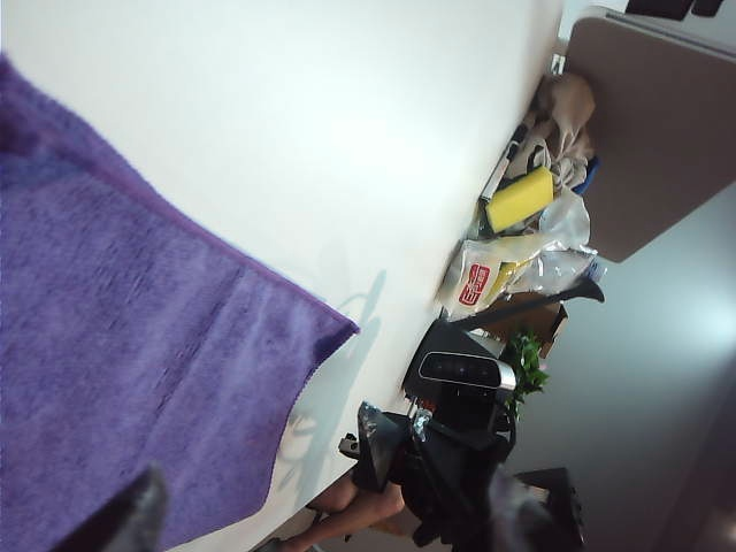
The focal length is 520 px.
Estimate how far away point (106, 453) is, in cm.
18.5
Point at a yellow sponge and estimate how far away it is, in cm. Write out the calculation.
Position in the image: (520, 198)
Opposite edges: (488, 219), (552, 181)
Size in pixels = sqrt((552 - 488)**2 + (219 - 181)**2) = 74 px
Real size ~ 10.9 cm
Distance from the camera = focal length * real size / size in pixels = 520 * 10.9 / 74 = 76.6 cm
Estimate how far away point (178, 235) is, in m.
0.177
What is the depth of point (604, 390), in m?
4.110
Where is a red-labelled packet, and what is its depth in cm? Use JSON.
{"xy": [477, 282], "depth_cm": 77.9}
